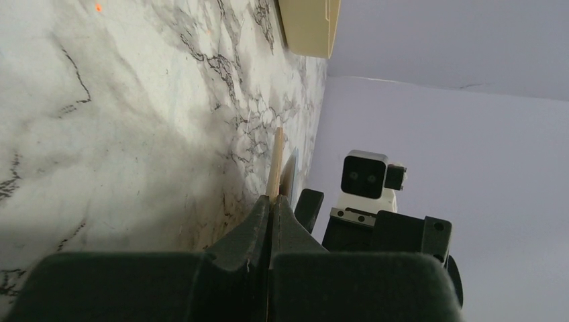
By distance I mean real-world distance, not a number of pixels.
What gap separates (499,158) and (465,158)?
8.5 cm

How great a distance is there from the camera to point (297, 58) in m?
0.362

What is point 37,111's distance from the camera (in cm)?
6.6

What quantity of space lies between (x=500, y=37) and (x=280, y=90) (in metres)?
0.608

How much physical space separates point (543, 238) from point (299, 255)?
0.918m

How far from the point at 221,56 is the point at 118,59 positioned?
73mm

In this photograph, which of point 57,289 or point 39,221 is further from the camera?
point 39,221

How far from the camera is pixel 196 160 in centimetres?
14.4

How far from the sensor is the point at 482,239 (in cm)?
71.1

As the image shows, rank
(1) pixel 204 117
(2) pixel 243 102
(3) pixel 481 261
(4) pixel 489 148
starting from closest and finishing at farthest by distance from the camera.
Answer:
(1) pixel 204 117 < (2) pixel 243 102 < (3) pixel 481 261 < (4) pixel 489 148

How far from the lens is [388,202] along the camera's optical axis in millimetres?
288

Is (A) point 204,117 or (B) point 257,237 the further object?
(A) point 204,117

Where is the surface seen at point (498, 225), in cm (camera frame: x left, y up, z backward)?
(-52.7, -15.3, -71.4)

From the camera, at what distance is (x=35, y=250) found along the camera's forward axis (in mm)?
70

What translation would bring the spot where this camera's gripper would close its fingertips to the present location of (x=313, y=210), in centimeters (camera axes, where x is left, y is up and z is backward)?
(-3.1, -2.3, -11.4)

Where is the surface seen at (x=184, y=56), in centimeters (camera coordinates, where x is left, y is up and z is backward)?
(4.3, 4.5, -12.0)

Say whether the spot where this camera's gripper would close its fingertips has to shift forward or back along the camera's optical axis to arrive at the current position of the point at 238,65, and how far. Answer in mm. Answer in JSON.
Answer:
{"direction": "forward", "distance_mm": 29}

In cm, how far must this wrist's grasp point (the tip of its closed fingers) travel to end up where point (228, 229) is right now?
7.6

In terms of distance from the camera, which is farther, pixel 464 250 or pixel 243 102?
pixel 464 250

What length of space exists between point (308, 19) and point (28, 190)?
8.81 inches

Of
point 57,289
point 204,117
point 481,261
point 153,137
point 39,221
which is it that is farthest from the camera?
point 481,261

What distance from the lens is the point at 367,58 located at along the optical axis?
78.5cm

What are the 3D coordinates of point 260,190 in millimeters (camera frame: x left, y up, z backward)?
(26, -26, -286)

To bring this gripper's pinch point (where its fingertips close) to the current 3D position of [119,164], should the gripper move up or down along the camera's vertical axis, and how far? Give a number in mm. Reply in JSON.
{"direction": "up", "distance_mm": 19}

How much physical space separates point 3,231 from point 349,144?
31.76 inches

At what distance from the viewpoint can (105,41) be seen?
8.0 cm

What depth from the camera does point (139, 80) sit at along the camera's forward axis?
3.77 inches
